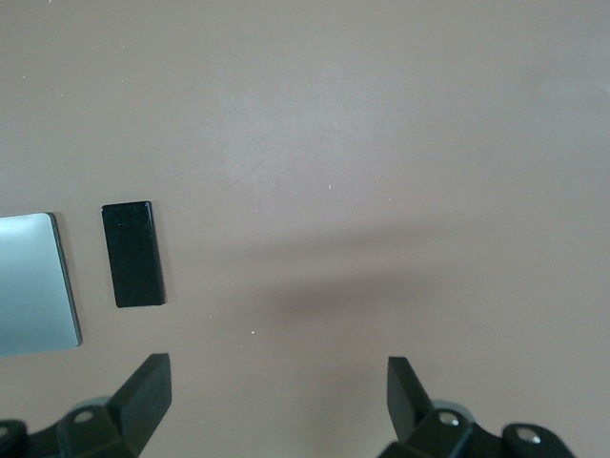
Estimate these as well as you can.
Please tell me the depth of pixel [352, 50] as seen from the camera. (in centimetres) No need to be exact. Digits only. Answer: 51
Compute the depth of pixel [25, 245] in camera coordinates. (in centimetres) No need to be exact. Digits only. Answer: 54
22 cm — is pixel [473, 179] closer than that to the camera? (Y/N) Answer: N
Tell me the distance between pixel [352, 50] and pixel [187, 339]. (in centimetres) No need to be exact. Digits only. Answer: 49
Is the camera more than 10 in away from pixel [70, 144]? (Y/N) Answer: Y
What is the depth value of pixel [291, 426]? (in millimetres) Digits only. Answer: 588
